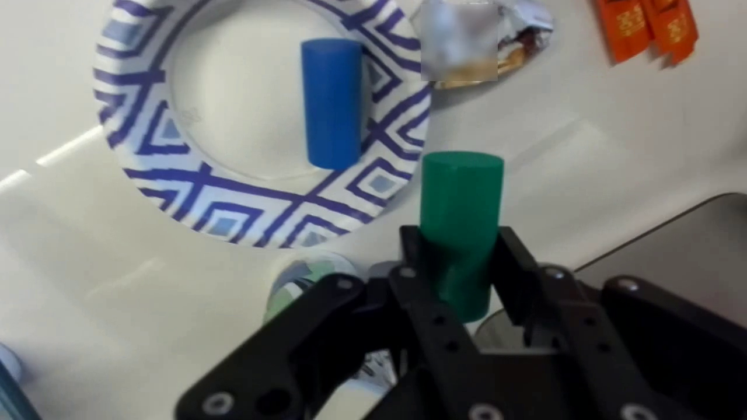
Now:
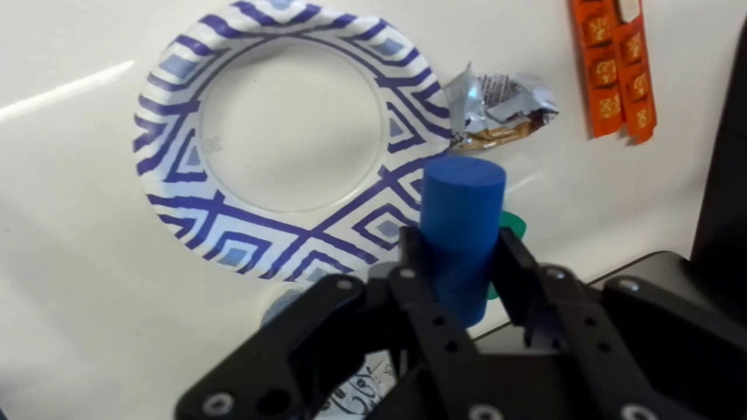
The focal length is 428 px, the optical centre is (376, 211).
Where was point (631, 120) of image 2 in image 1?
[661, 34]
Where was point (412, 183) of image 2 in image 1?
[398, 131]
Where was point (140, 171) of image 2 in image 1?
[111, 145]
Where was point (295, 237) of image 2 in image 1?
[288, 203]
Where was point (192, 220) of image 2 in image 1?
[175, 192]
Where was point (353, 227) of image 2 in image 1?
[346, 187]
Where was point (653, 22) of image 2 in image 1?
out of view
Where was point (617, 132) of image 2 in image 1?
[645, 52]
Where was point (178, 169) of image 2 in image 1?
[152, 141]
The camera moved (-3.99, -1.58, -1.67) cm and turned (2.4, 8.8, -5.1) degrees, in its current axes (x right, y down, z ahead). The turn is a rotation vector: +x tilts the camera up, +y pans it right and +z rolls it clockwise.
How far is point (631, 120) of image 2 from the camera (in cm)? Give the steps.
In image 1: (661, 34)
Lens distortion: small
Without the rotation = (661, 34) rotated by (-2.4, -8.8, 5.1) degrees = (583, 89)
Shift in x = 583 − 631 = -48 px
Pixels from centre = 583 − 376 = 207 px
Depth = (focal length × move right − pixels from centre × move ahead) ÷ shift = (428 × (-3.99) − 207 × (-1.67)) ÷ (-48) = (-1707.72 − (-345.69)) ÷ (-48) = -1362.03 ÷ (-48) = 28.4 cm
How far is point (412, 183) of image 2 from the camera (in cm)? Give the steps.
In image 1: (398, 131)
Lens distortion: small
Without the rotation = (398, 131) rotated by (-2.4, -8.8, 5.1) degrees = (338, 149)
Shift in x = 338 − 412 = -74 px
Pixels from centre = 338 − 376 = -38 px
Depth = (focal length × move right − pixels from centre × move ahead) ÷ shift = (428 × (-3.99) − (-38) × (-1.67)) ÷ (-74) = (-1707.72 − 63.46) ÷ (-74) = -1771.18 ÷ (-74) = 23.9 cm
